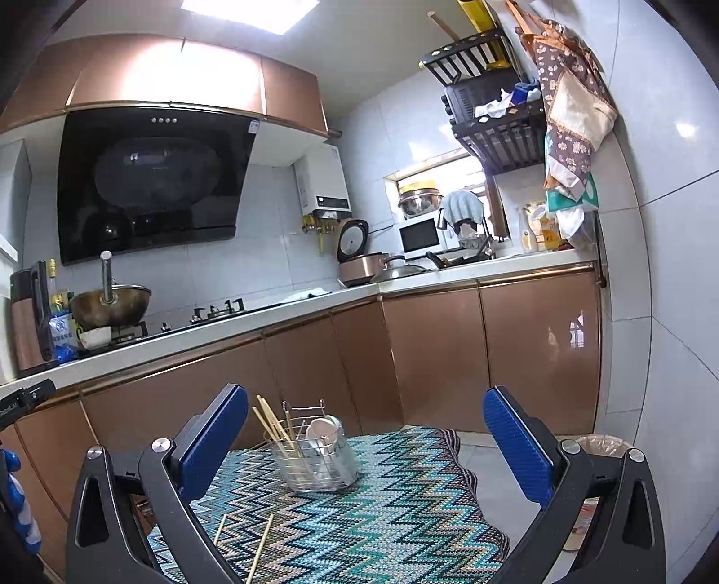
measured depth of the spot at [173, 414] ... 53.4 centimeters
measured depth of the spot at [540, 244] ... 118.3 centimeters
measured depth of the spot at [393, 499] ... 38.3 centimeters
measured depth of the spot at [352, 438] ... 61.0 centimeters
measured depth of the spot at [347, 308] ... 107.5 centimeters
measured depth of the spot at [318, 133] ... 126.6 centimeters
